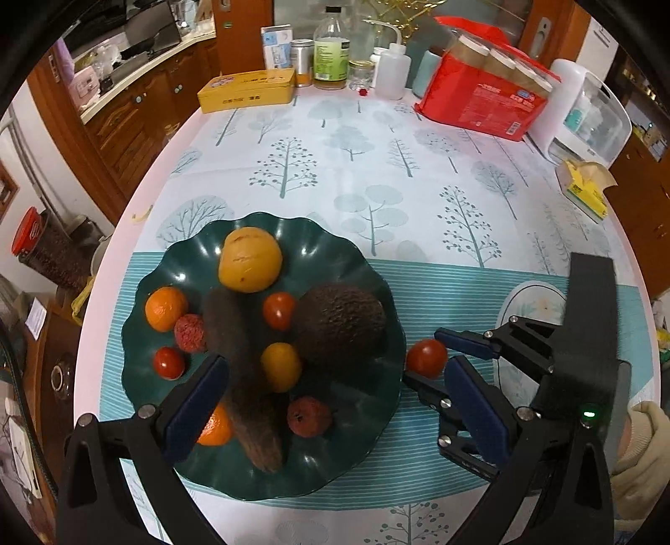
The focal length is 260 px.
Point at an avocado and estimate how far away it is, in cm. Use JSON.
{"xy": [338, 322], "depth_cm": 15.6}
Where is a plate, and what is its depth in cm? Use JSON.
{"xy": [364, 396], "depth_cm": 17.8}
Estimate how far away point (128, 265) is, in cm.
22.7
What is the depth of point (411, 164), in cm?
31.9
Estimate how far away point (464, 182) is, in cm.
31.4
